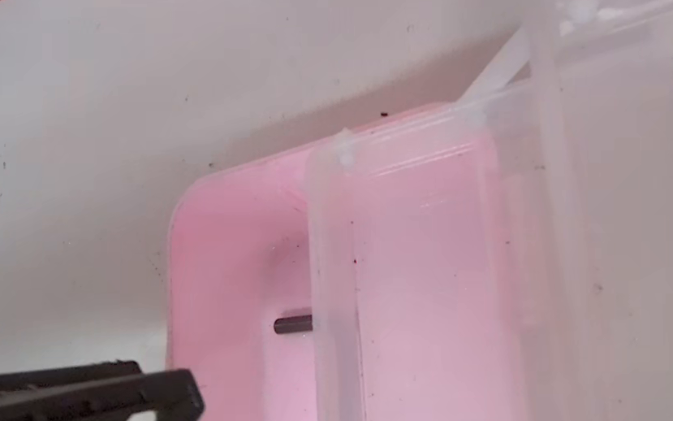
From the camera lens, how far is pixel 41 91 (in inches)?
18.74

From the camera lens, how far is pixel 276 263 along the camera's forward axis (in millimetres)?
314

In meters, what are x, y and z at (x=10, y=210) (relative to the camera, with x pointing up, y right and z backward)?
(-0.003, -0.262, -0.451)

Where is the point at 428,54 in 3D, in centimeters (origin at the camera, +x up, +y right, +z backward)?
(7.8, 5.0, -31.1)

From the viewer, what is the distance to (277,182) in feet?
0.864

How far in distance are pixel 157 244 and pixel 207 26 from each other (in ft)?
0.484

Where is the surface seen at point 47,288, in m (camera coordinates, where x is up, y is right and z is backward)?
(-0.057, -0.213, -0.405)

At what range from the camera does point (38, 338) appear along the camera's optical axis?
39.4cm

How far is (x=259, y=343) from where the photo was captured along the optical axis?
302 millimetres

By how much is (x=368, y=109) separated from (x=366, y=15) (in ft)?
0.188

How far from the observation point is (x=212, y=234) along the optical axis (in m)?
0.283

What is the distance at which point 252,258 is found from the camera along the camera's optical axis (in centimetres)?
31.9

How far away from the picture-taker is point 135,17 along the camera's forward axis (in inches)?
17.46

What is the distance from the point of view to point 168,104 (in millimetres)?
399
